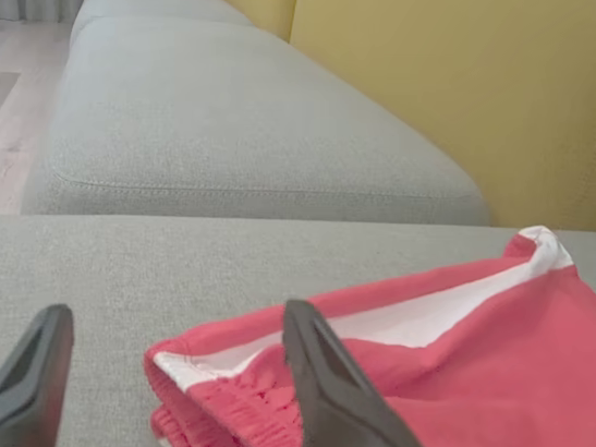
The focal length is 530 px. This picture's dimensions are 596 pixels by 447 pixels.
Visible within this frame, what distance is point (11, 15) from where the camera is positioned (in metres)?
3.206

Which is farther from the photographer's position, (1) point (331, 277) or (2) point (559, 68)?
(2) point (559, 68)

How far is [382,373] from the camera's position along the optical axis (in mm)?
245

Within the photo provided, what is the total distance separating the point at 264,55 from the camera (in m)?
1.106

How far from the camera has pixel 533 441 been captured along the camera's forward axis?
22.6 cm

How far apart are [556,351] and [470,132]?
0.576 m

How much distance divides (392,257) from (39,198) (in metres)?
0.381

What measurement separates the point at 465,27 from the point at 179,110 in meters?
0.448

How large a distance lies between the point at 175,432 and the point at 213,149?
0.462 meters

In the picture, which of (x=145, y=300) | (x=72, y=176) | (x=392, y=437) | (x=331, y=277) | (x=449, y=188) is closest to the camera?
(x=392, y=437)

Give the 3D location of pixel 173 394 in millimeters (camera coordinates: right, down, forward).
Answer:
(-46, 65, 193)

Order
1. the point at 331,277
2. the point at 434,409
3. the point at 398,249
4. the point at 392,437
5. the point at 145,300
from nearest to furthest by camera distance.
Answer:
the point at 392,437, the point at 434,409, the point at 145,300, the point at 331,277, the point at 398,249

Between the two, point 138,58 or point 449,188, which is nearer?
point 449,188

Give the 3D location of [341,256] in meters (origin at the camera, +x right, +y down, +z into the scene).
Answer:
(0.030, 0.024, 0.397)

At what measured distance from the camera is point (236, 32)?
1.324m

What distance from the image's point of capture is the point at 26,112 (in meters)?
1.698

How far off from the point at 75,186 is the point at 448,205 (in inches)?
16.99

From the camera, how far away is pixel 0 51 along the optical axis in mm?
2418

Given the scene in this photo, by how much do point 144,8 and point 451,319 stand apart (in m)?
1.606

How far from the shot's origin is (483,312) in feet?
0.976

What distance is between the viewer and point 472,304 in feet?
0.999

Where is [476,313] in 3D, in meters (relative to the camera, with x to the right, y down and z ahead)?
(0.089, 0.047, 0.295)

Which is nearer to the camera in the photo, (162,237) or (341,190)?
(162,237)
